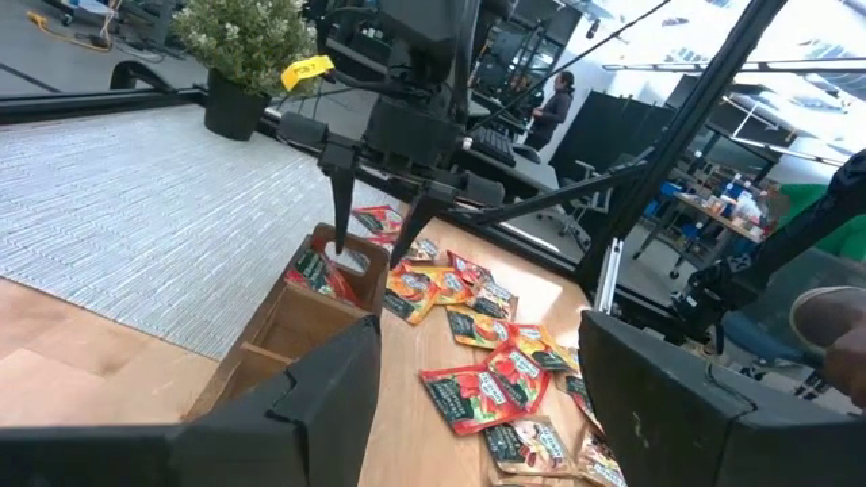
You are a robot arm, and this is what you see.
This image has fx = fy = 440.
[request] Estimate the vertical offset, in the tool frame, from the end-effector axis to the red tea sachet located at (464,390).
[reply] Down 18.3 cm.
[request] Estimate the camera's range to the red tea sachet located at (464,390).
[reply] ~36.8 cm.
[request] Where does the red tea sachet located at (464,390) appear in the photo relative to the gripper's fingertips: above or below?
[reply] Below.
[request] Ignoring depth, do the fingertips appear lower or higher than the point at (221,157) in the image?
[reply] Lower.
